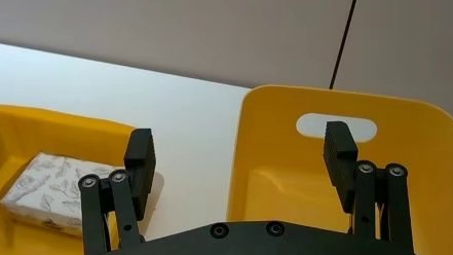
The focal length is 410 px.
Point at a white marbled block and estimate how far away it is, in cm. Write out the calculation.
Pixel: (44, 195)
Endpoints: (47, 226), (66, 158)
Apparent size = sqrt((66 - 47)^2 + (226 - 158)^2) = 71 px
Physical size: about 6.6 cm
Distance = focal length * physical size / apparent size = 410 * 6.6 / 71 = 38.1 cm
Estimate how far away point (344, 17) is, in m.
0.495
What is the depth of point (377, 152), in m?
0.427
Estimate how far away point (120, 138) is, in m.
0.388
